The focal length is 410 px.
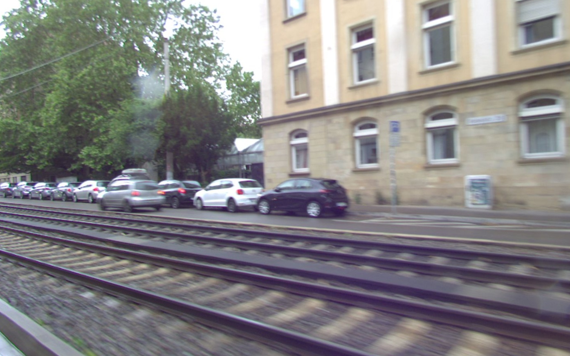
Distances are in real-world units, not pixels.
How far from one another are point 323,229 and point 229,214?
6387 mm

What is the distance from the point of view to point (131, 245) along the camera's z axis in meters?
10.1

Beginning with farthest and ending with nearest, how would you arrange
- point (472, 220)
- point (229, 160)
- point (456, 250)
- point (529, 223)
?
point (229, 160)
point (472, 220)
point (529, 223)
point (456, 250)

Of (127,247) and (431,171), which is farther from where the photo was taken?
(431,171)

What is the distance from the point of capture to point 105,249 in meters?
10.2

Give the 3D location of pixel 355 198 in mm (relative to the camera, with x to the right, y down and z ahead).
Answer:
(3240, 896, 18512)

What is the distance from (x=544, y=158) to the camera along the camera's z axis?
44.5ft

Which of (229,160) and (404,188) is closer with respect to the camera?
(404,188)

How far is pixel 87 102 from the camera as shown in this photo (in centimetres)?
3554

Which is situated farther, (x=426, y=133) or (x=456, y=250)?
(x=426, y=133)

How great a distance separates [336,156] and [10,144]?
38.5 meters

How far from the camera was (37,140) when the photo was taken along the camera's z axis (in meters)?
41.4

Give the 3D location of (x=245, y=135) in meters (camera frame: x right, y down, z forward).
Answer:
(-5.63, -5.96, 59.62)

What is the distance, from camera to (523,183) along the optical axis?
13.8 m

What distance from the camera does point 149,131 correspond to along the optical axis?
2905 centimetres

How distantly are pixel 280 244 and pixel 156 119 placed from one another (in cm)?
2222

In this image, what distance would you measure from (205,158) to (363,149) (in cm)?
1177

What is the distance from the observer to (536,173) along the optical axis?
1352 centimetres

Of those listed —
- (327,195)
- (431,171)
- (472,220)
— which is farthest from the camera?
(431,171)

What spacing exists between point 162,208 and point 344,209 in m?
8.11

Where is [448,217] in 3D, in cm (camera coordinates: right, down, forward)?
(558, 132, 1364)

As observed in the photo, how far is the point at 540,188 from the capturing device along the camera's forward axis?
13.4 metres

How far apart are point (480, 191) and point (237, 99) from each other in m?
51.8
